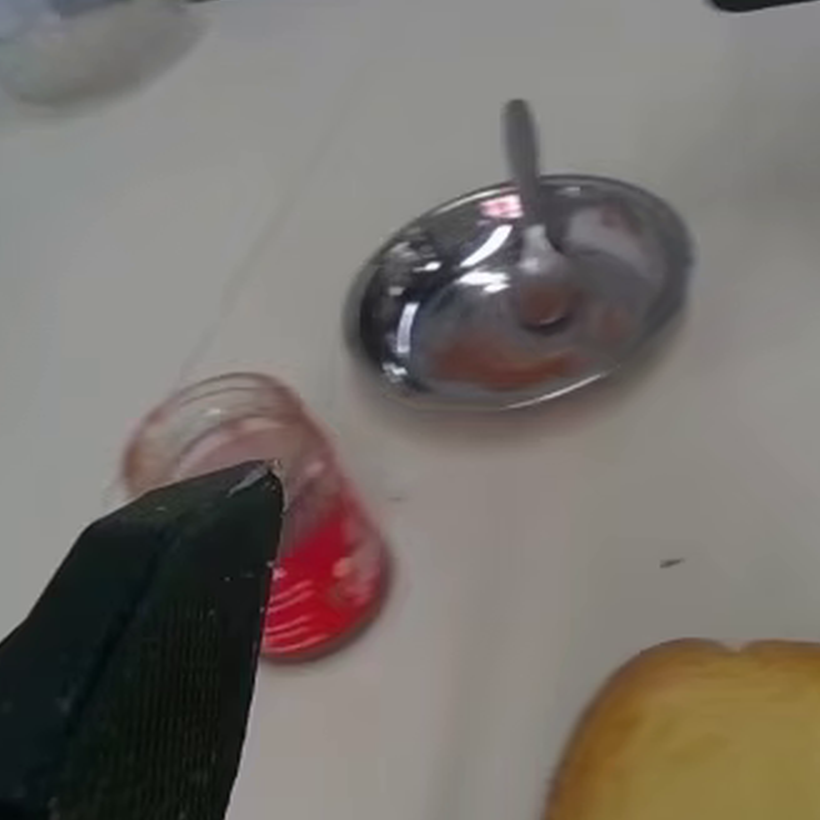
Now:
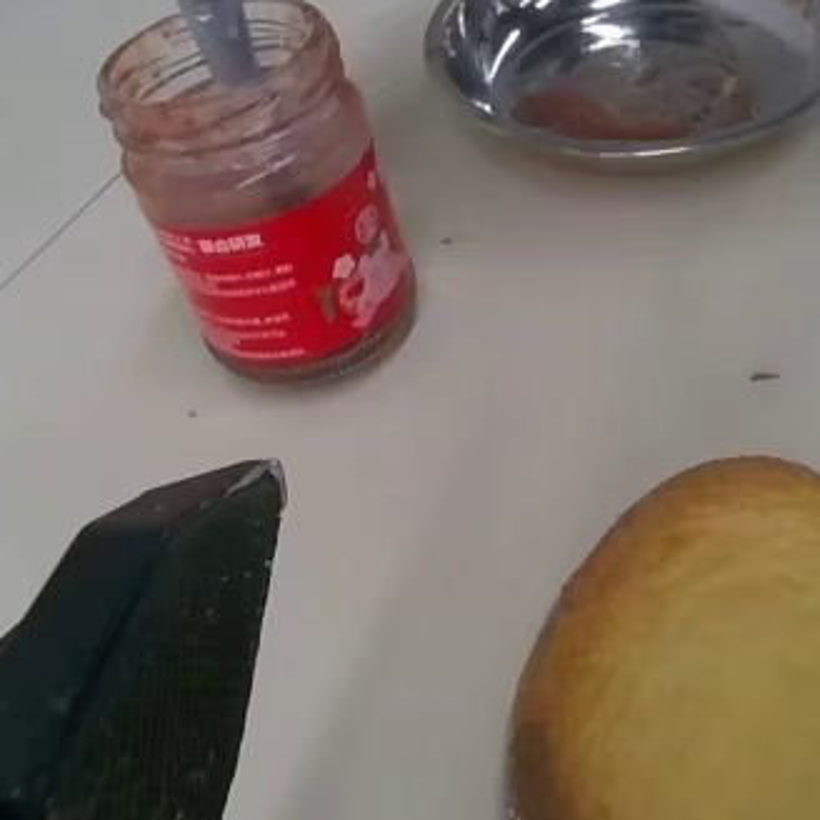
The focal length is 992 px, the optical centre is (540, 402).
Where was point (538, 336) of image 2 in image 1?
[489, 569]
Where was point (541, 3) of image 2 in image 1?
[426, 272]
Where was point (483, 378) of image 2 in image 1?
[453, 615]
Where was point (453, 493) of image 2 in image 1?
[450, 720]
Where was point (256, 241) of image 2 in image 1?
hidden
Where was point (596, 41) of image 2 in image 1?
[483, 295]
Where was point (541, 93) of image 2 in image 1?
[448, 351]
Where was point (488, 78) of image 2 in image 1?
[402, 349]
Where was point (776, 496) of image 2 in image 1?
[694, 672]
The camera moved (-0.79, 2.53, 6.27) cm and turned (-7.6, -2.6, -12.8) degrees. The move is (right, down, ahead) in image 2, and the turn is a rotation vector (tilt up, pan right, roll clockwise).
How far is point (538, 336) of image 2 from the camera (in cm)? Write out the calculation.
Match in image 1: (489, 569)
Lens distortion: small
Corrected for the turn = (489, 569) rotated by (7.6, 2.6, 12.8) degrees = (513, 427)
Parallax in y = 427 - 336 = 91 px
Pixels from centre = 427 - 402 = 25 px
Depth = (focal length * move down - pixels from centre * move ahead) / parallax = (992 * 2.53 - 25 * 6.27) / 91 = (2509.76 - 156.75) / 91 = 2353.01 / 91 = 25.9 cm
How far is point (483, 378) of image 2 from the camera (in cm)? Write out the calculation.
Match in image 1: (453, 615)
Lens distortion: small
Corrected for the turn = (453, 615) rotated by (7.6, 2.6, 12.8) degrees = (470, 462)
Parallax in y = 462 - 378 = 84 px
Pixels from centre = 462 - 402 = 60 px
Depth = (focal length * move down - pixels from centre * move ahead) / parallax = (992 * 2.53 - 60 * 6.27) / 84 = (2509.76 - 376.2) / 84 = 2133.56 / 84 = 25.4 cm
